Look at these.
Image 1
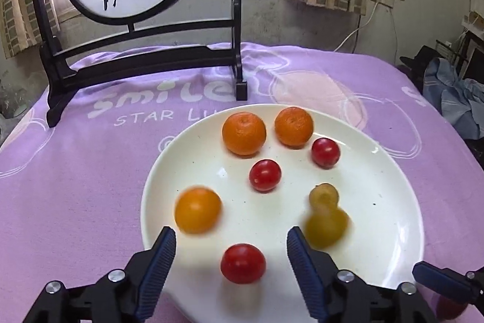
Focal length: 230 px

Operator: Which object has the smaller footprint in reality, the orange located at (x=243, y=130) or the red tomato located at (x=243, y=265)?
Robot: red tomato
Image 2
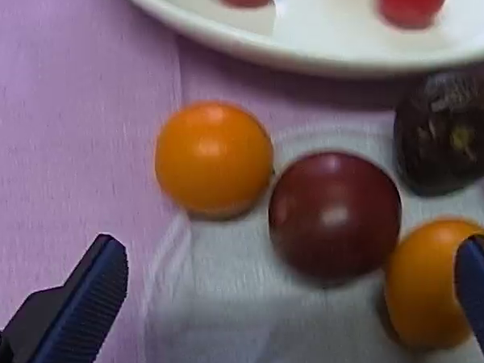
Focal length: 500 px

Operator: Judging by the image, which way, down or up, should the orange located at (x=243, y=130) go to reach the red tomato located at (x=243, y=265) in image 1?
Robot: down
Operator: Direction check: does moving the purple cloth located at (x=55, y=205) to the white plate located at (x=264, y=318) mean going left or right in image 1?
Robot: right
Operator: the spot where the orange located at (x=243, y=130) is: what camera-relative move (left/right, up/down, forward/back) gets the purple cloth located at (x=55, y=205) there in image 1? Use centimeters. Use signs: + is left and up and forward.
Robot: [-21.0, +7.9, +2.0]
